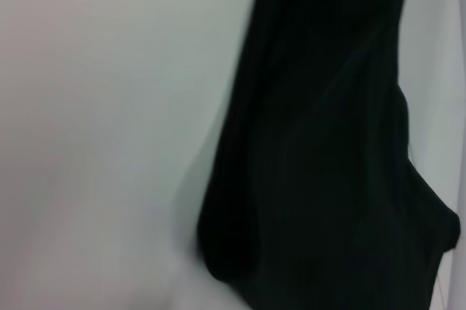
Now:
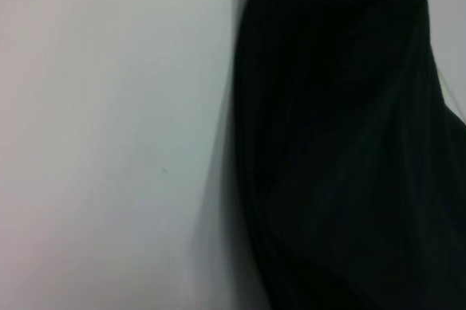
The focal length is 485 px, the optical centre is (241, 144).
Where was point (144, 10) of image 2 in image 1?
out of view
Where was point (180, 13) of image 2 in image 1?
out of view
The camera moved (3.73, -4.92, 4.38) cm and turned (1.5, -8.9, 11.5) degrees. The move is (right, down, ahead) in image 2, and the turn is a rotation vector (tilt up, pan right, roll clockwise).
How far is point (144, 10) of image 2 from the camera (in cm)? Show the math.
Same point in image 1: out of view, so can't triangulate
Depth by eye ≈ 17.0 cm
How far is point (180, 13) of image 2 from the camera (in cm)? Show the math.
Same point in image 1: out of view, so can't triangulate
Depth by eye ≈ 18.5 cm
